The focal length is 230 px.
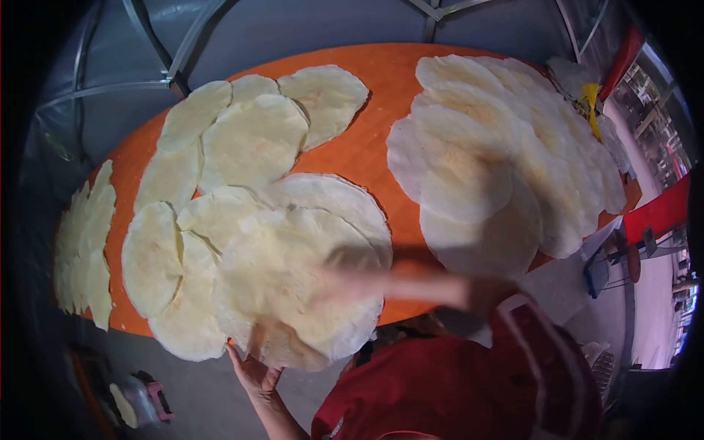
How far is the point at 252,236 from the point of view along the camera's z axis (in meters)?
0.463

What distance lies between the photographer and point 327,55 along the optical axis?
0.696 m

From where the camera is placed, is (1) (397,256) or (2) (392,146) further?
(2) (392,146)

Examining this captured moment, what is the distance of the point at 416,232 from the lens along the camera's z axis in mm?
488

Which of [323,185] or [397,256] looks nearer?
[397,256]

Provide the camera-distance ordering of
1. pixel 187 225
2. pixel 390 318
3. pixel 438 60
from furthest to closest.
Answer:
pixel 438 60 → pixel 187 225 → pixel 390 318

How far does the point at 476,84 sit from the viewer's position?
2.093 feet

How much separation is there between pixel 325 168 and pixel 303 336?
0.393 meters

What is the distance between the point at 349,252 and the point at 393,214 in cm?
12.7

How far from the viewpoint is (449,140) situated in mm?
562

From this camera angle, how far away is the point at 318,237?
18.91 inches

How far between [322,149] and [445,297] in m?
0.453

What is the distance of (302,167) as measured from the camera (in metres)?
0.546

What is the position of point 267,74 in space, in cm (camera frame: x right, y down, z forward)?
(-35.4, -55.5, 67.3)

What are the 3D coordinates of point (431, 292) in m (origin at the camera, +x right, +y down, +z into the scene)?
(0.101, 0.103, 0.301)

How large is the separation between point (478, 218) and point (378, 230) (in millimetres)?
249

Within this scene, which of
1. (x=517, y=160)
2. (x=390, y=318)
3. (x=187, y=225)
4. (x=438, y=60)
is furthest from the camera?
(x=438, y=60)

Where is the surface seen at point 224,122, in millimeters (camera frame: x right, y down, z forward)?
(-437, -314, 578)

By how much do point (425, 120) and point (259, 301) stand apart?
0.625 metres

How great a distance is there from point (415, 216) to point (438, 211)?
0.192 feet

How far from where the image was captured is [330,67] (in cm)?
64.9

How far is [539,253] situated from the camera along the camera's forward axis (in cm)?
46.3

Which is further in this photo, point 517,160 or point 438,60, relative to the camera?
point 438,60
